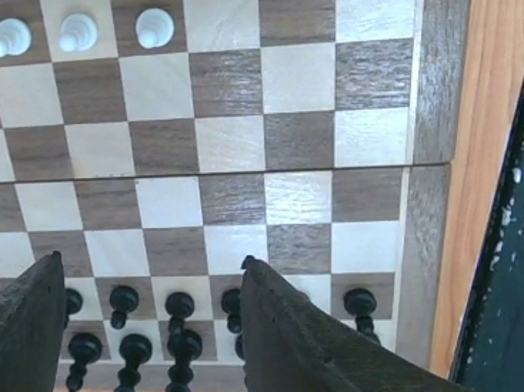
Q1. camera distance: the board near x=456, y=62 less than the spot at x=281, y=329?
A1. No

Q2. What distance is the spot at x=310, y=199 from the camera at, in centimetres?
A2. Around 29.8 cm

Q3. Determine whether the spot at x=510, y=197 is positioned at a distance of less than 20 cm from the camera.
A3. No

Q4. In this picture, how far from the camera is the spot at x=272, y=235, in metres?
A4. Around 0.308 m

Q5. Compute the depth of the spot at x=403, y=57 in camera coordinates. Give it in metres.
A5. Around 0.267 m

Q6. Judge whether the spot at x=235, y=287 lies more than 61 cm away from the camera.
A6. No

